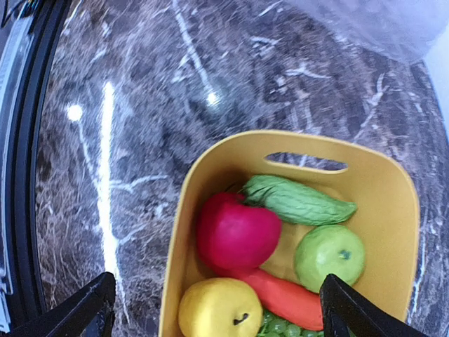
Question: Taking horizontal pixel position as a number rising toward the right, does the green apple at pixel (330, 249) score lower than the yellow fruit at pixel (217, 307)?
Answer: No.

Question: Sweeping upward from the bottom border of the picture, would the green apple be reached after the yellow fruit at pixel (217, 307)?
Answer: Yes.

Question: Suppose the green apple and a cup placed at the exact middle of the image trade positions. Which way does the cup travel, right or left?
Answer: Right.

